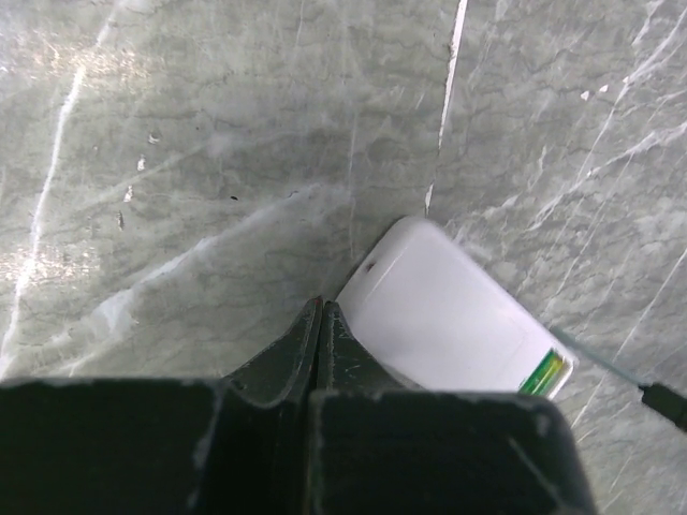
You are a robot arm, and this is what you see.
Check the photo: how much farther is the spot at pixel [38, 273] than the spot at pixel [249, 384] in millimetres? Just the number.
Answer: 53
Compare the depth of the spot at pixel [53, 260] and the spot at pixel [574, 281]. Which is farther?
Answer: spot at pixel [574, 281]
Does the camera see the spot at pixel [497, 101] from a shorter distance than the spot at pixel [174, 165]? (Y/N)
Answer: N
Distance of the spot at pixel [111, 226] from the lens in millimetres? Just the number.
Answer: 132
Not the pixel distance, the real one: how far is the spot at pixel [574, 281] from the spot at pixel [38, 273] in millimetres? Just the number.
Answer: 230
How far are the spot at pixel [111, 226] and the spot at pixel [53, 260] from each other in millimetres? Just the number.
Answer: 20
